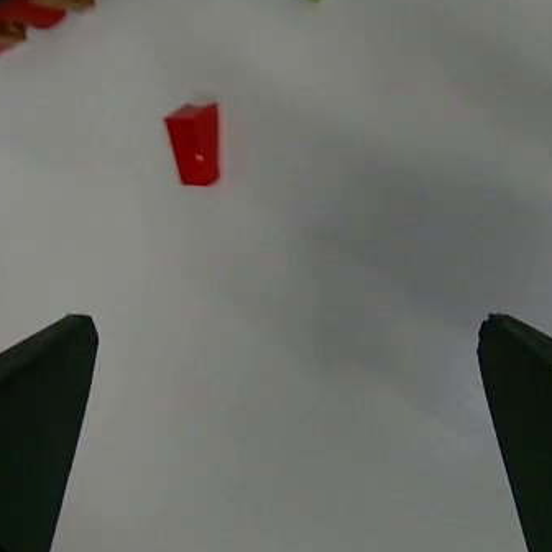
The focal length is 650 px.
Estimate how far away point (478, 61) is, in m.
0.232
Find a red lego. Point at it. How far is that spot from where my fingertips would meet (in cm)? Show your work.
Where the fingertips would meet: pixel (285, 328), depth ≈ 14.9 cm
Red lego: pixel (193, 127), depth ≈ 27.0 cm
Forward = object depth - fingertip depth = 27.0 - 14.9 = 12.1 cm
Right of the fingertips ≈ -4.1 cm
Down from the fingertips ≈ -6.6 cm
Total distance = sqrt(forward^2 + right^2 + down^2) = sqrt(12.1^2 + (-4.1)^2 + (-6.6)^2) = 14.4 cm
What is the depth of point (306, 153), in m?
0.268
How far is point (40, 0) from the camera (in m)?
0.281
